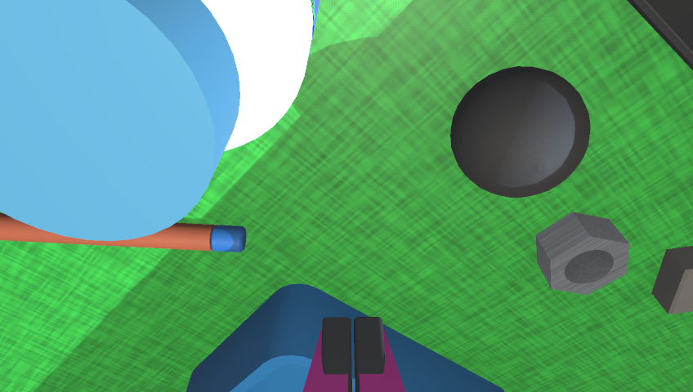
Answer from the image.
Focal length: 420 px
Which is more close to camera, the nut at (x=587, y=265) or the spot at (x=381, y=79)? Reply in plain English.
The spot at (x=381, y=79) is in front.

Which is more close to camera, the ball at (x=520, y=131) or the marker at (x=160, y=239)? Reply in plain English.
The ball is in front.

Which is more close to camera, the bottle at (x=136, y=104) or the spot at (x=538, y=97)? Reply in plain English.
The bottle at (x=136, y=104) is in front.

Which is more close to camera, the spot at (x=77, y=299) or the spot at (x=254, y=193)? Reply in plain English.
The spot at (x=254, y=193) is in front.

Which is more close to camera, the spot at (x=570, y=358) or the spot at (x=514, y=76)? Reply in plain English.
The spot at (x=514, y=76) is in front.

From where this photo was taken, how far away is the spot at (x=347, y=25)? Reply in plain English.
Roughly 14 centimetres.

